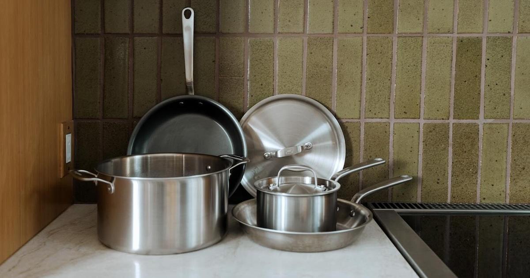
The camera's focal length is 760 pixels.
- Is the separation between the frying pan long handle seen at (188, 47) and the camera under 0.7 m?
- No.
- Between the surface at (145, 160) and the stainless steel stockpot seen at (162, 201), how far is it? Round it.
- 0.2 m.
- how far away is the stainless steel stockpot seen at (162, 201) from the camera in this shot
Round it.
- 1.4 m.
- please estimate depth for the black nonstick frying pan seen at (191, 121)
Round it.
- 1.8 m.
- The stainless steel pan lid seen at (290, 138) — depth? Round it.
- 1.8 m.
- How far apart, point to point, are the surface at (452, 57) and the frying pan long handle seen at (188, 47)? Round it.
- 0.6 m.
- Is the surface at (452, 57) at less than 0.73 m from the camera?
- No.
